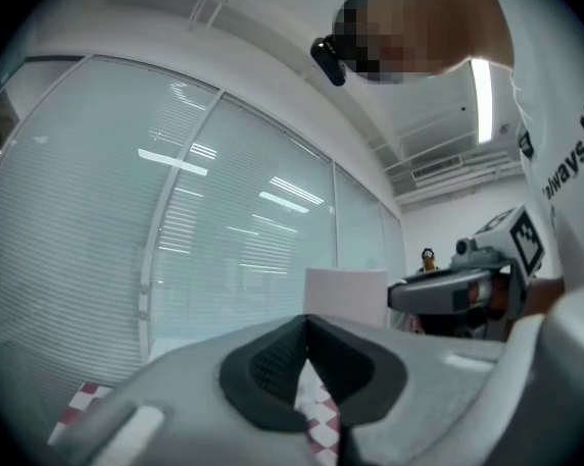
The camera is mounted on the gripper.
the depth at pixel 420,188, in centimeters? about 269 centimeters
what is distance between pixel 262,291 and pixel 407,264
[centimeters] about 331 centimeters
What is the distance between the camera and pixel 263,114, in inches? about 46 inches
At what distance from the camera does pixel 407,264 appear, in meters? about 2.80 meters
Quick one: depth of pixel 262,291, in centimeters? about 89 centimeters
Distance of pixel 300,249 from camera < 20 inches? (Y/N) N
